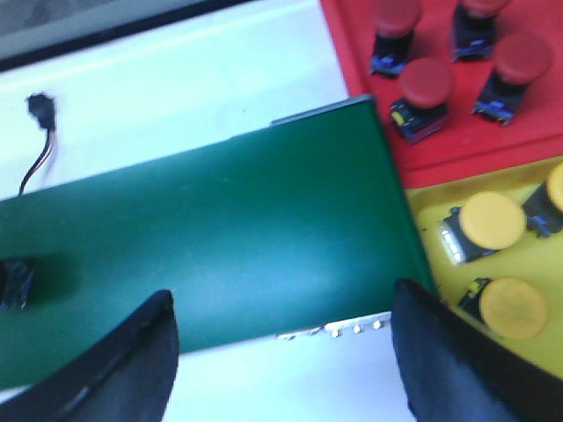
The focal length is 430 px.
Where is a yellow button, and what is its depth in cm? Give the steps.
Pixel: (491, 217)
Opposite edges: (479, 246), (504, 196)
Apparent size = √((504 − 479)² + (246 − 196)²) = 56 px
True size ≈ 3.5 cm
Distance from the camera = focal length × true size / apparent size = 430 × 3.5 / 56 = 26.9 cm
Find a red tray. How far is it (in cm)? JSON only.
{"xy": [471, 145], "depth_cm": 35.8}
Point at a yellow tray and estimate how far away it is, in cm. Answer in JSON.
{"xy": [534, 259], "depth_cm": 32.7}
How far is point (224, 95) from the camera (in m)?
0.414
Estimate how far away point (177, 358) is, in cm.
11.5
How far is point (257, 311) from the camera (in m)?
0.289
